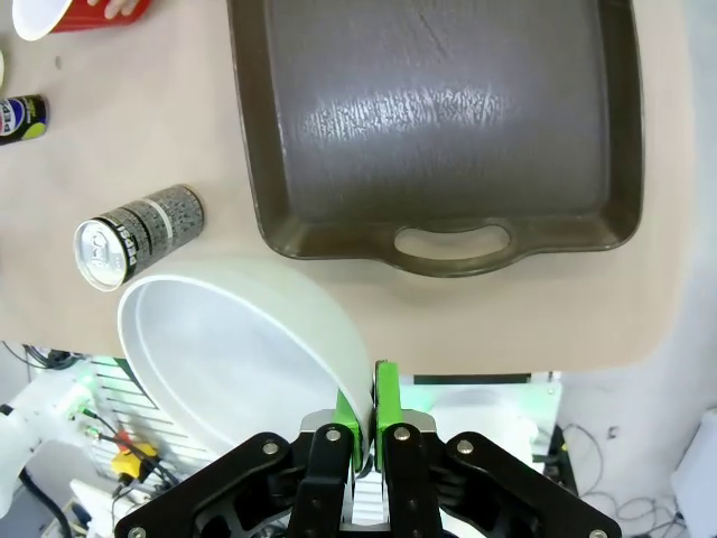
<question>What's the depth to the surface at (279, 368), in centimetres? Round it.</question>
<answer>17</answer>
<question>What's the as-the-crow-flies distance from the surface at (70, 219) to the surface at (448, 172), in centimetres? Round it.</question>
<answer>40</answer>
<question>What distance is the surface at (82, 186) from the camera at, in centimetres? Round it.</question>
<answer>35</answer>
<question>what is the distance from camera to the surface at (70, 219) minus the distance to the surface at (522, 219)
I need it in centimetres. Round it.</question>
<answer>8</answer>
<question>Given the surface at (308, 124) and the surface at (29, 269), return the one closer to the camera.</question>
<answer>surface at (308, 124)</answer>
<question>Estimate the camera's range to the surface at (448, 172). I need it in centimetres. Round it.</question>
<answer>28</answer>
